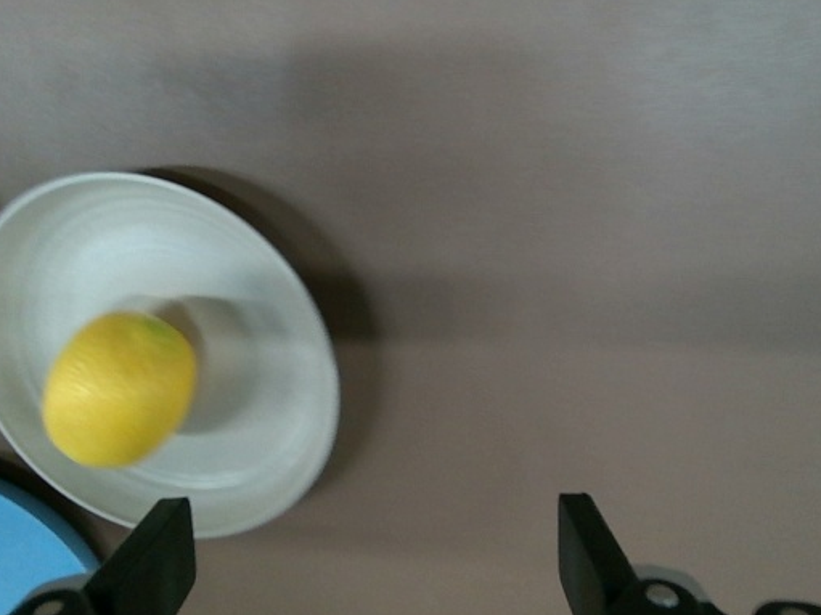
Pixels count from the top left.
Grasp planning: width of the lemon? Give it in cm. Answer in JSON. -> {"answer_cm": 6.1}
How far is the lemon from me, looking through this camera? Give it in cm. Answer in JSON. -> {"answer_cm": 26.8}
